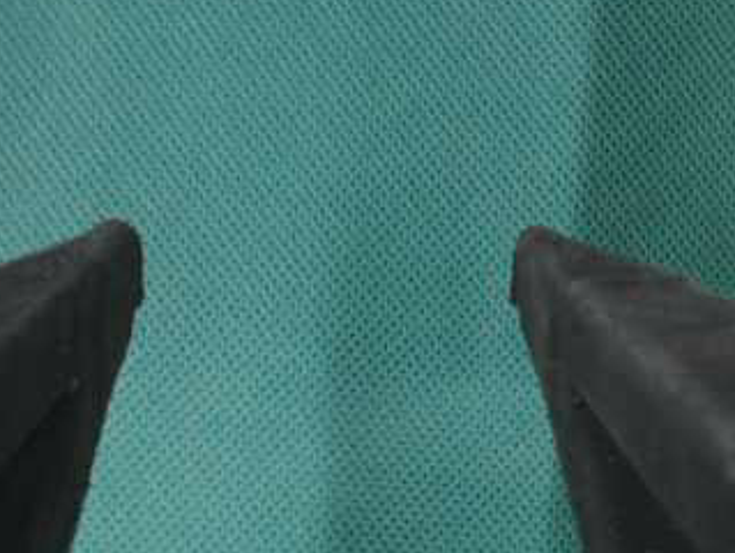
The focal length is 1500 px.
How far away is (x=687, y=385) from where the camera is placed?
0.103 metres

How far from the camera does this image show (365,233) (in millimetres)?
219

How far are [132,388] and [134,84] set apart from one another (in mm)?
44

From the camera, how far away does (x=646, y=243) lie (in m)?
0.223

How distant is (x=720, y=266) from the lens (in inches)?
8.83

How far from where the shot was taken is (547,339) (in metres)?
0.143

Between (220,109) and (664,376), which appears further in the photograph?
(220,109)

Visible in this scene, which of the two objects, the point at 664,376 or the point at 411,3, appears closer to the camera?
the point at 664,376

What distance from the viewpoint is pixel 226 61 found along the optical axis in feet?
0.719

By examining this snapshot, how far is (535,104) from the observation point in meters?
0.224

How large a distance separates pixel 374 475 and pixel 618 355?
0.329 ft

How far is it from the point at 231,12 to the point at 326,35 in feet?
0.047

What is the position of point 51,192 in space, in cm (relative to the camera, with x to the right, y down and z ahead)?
(-4.5, -1.2, 21.4)

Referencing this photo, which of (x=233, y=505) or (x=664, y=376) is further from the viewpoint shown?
(x=233, y=505)

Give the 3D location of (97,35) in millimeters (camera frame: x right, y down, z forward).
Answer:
(-39, -35, 217)

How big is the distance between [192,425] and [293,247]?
0.096 ft

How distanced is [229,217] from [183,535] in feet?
0.149

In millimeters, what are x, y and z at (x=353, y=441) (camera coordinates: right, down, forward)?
(-2, 23, 215)

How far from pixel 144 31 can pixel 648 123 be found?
0.077 meters

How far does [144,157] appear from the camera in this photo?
0.709 ft

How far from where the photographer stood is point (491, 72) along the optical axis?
224 millimetres
